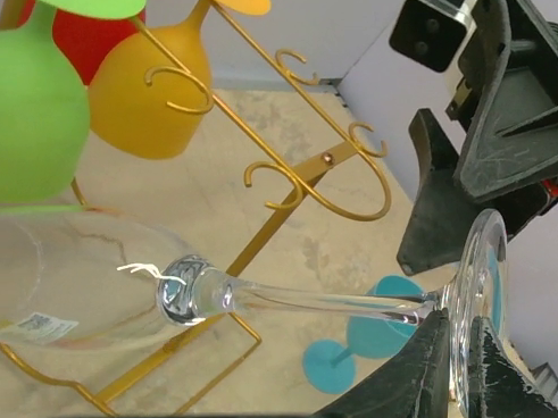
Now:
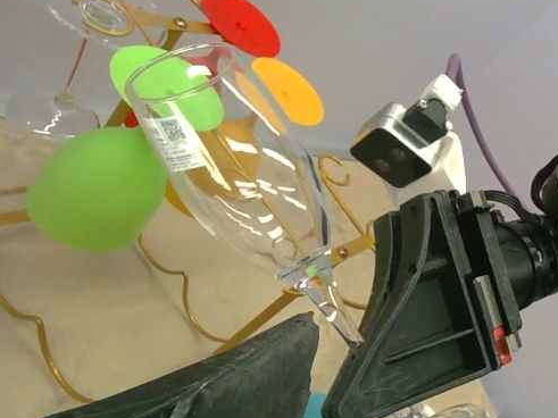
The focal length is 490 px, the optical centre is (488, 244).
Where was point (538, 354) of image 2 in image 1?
[540, 269]
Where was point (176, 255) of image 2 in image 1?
[129, 212]
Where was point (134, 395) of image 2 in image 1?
on the gripper
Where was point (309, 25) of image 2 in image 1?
out of view
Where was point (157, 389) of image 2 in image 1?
on the gripper
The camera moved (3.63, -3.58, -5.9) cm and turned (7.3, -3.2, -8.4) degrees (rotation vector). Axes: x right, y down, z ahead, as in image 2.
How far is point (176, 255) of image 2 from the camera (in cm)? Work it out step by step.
Same point in image 1: (129, 212)
Lens distortion: small
Corrected for the turn = (129, 212) rotated by (-7.3, 3.2, 8.4) degrees = (175, 226)
Shift in y = 226 - 255 = -29 px
Pixels from centre = 226 - 244 = -18 px
Depth = (focal length * move down - pixels from centre * move ahead) / shift = (490 * (-3.58) - (-18) * (-5.9)) / (-29) = (-1754.2 - 106.2) / (-29) = -1860.4 / (-29) = 64.2 cm
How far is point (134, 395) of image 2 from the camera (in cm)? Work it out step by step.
Same point in image 1: it moves with the camera, so can't triangulate
Depth by eye: about 8.4 cm
